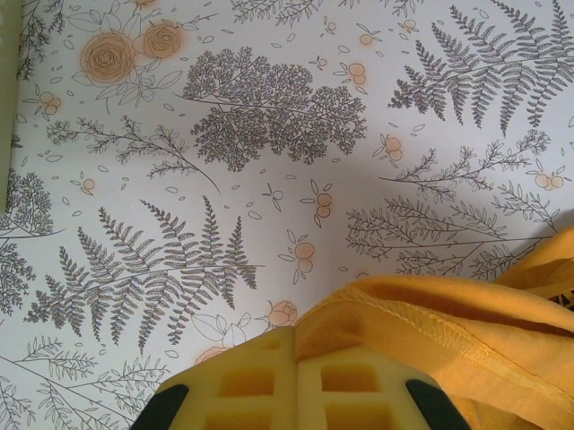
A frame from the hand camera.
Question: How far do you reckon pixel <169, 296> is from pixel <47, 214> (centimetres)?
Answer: 10.4cm

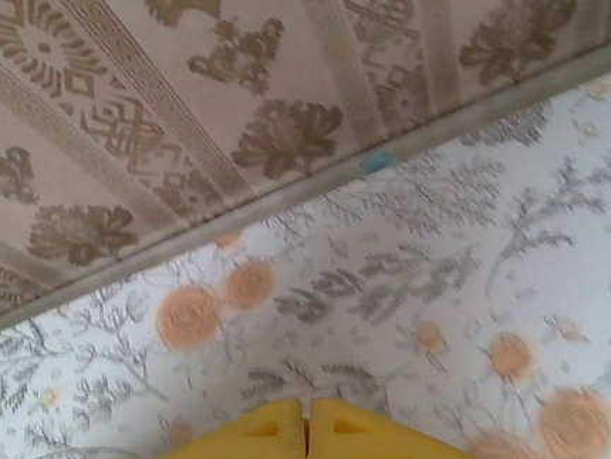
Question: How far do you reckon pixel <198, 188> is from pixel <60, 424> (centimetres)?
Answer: 15.7cm

